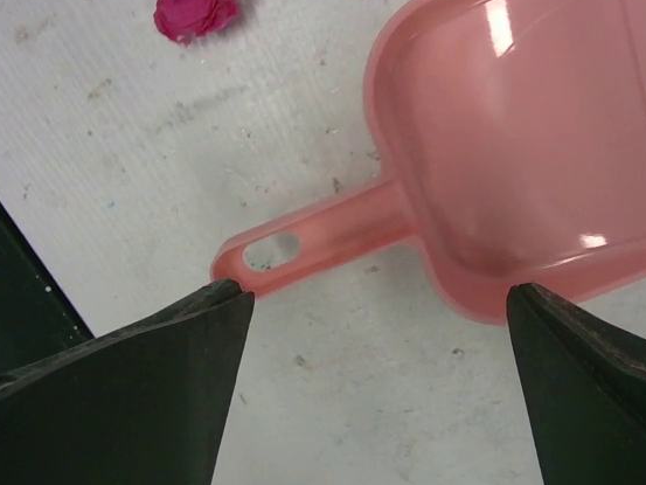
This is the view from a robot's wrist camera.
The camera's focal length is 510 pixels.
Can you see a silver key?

no

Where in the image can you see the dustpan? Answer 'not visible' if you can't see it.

(537, 122)

